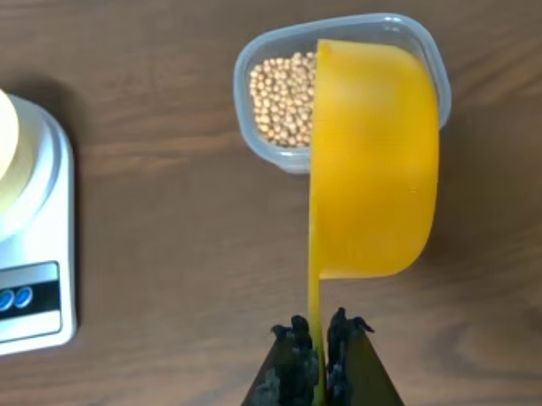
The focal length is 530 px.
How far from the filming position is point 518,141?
1.438 feet

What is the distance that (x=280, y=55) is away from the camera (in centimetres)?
42.6

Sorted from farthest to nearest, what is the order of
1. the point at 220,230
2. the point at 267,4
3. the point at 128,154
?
the point at 267,4, the point at 128,154, the point at 220,230

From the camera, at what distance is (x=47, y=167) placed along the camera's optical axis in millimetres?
435

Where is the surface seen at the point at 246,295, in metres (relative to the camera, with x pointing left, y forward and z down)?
(0.018, 0.417, 0.072)

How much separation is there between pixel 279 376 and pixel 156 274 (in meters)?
0.369

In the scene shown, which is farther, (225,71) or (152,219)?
(225,71)

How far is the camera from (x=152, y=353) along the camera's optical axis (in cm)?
40.9

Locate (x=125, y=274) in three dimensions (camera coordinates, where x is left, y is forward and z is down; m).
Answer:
(0.116, 0.434, 0.057)

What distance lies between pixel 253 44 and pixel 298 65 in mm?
40

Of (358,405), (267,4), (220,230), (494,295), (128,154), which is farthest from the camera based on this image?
(267,4)

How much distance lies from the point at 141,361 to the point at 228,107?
0.227 metres

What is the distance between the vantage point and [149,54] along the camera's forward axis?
512 mm

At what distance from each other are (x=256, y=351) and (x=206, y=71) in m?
0.260

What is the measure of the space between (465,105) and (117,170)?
313mm

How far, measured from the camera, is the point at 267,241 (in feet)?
1.413

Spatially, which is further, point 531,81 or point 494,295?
point 531,81

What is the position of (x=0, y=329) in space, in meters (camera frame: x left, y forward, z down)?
(0.201, 0.411, 0.094)

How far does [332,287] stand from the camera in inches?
16.22

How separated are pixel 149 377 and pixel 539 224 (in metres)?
0.328

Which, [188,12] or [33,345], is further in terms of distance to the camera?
[188,12]

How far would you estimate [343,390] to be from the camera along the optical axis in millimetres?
74

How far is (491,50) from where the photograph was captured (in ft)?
1.558
